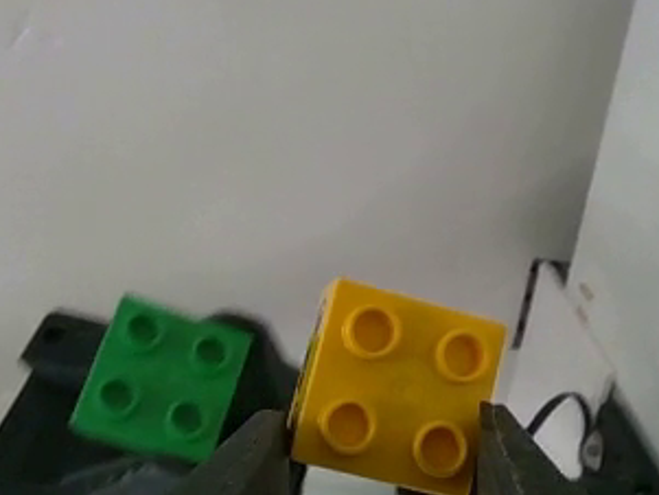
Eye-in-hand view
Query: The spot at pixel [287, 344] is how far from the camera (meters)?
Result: 0.788 m
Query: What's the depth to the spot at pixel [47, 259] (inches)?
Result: 29.3 in
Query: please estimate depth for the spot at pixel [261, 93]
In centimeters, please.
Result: 70.2 cm
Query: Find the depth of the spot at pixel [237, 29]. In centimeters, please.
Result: 68.3 cm
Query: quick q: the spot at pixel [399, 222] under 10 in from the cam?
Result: Nope
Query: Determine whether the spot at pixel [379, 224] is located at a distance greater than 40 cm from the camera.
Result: Yep
